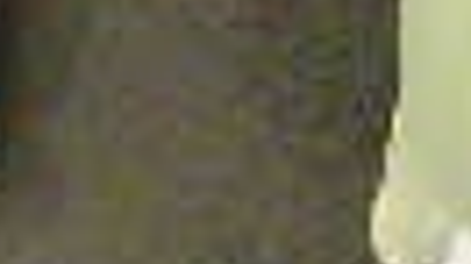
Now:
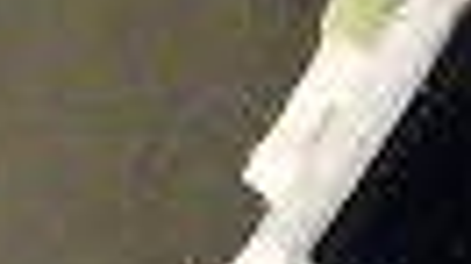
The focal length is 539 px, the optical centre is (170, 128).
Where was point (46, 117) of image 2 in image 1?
[212, 188]
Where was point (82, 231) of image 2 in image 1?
out of view
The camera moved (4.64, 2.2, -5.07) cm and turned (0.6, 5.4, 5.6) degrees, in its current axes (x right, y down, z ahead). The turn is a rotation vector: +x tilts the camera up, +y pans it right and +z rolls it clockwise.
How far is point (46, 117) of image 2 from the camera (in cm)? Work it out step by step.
Match in image 1: (212, 188)
Lens distortion: small
With the camera's turn undone = (212, 188) rotated by (-0.6, -5.4, -5.6) degrees = (167, 192)
Disparity in x = 167 - 46 = 121 px
Pixels from centre = 167 - 170 = -3 px
Depth = (focal length · move right - pixels from centre · move ahead) / disparity = (539 · 4.64 - (-3) · (-5.07)) / 121 = (2500.96 - 15.21) / 121 = 2485.75 / 121 = 20.5 cm
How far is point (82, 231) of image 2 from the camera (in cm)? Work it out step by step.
Match in image 1: out of view, so can't triangulate
Estimated depth ≈ 19.9 cm
